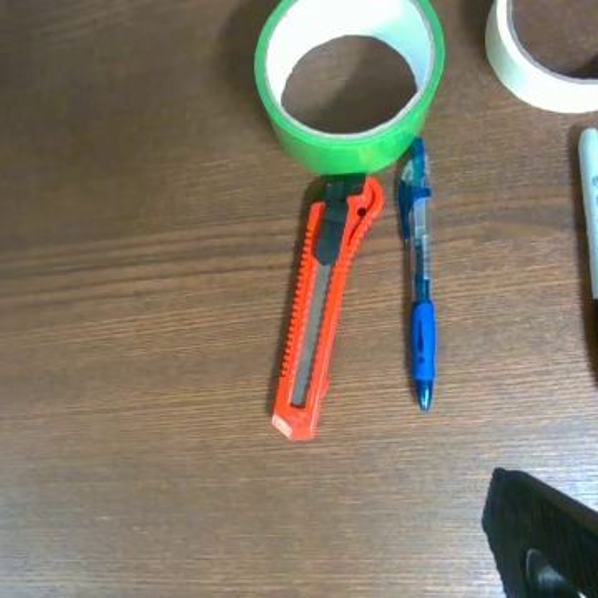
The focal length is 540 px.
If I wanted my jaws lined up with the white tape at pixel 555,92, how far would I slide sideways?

Right: 15.9 centimeters.

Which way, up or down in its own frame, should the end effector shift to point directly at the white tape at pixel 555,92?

Up.

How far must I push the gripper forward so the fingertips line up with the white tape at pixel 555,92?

Roughly 21.6 centimeters.

